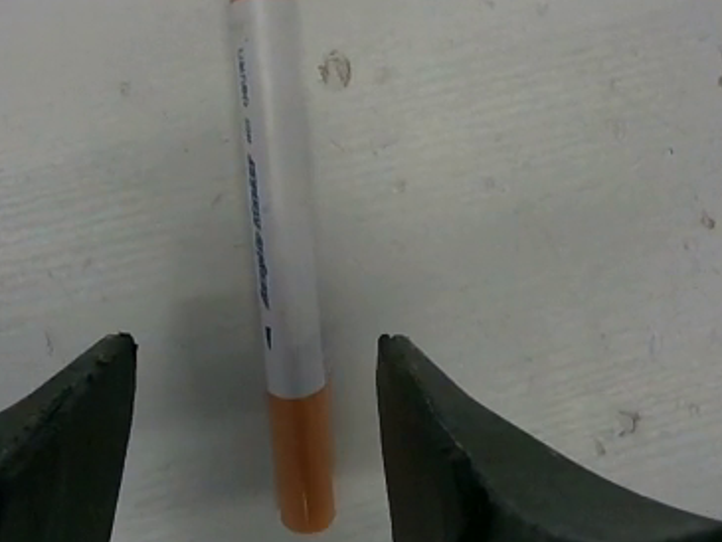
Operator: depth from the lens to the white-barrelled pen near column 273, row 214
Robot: Estimated at 0.171 meters.
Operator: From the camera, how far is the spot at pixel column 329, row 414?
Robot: 0.175 meters.
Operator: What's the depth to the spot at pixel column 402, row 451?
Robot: Approximately 0.113 meters.
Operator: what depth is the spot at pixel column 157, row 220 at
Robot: It's about 0.170 meters away.
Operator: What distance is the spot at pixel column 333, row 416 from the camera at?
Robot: That's 0.178 meters.
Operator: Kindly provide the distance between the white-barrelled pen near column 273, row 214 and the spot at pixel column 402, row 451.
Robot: It comes to 0.074 meters.
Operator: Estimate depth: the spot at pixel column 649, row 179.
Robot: Approximately 0.179 meters.
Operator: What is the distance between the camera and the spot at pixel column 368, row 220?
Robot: 0.174 meters or so.
